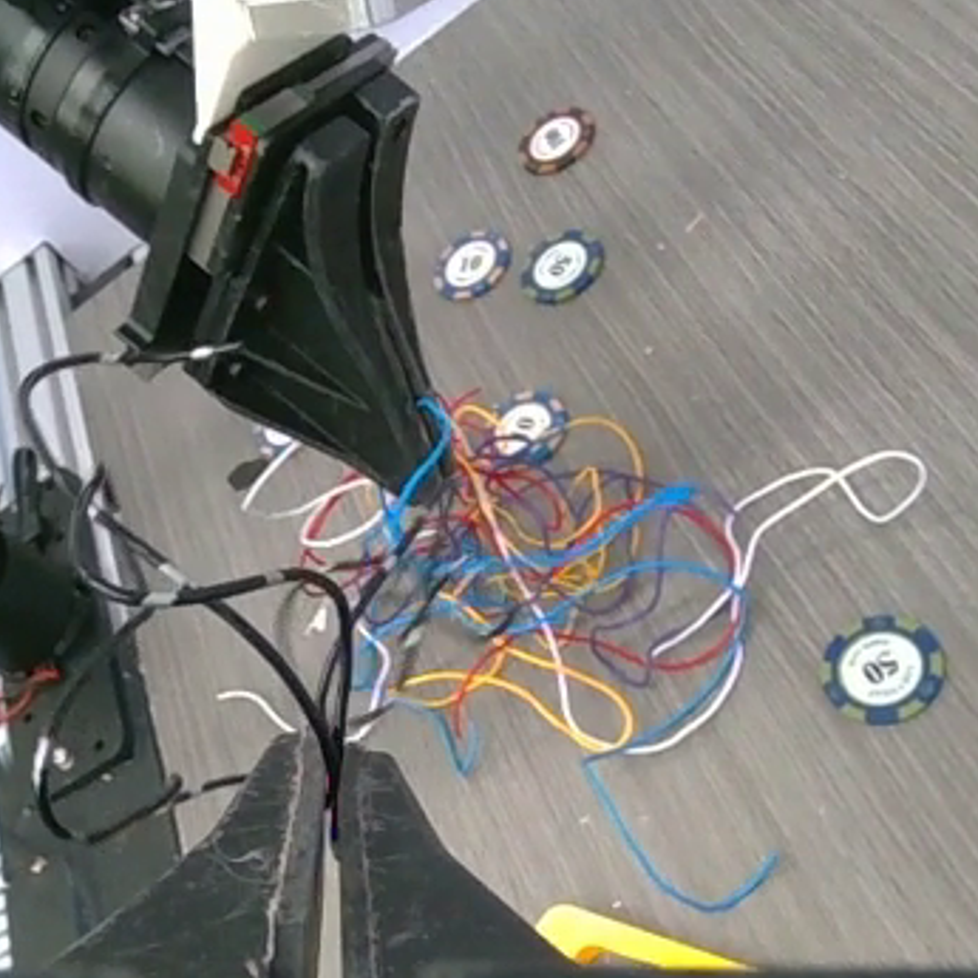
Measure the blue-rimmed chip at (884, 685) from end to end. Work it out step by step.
True size: about 3.9 cm
Edge pixels: (884, 616), (884, 724)
Apparent size = 724 - 616 = 108 px
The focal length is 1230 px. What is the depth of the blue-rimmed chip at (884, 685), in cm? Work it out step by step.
Depth = focal length * true size / apparent size = 1230 * 3.9 / 108 = 44.4 cm
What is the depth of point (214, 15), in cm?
29.8
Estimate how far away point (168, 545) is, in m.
0.644
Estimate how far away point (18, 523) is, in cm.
69.7
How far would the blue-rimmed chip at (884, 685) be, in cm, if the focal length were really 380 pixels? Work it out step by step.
Depth = focal length * true size / apparent size = 380 * 3.9 / 108 = 13.7 cm
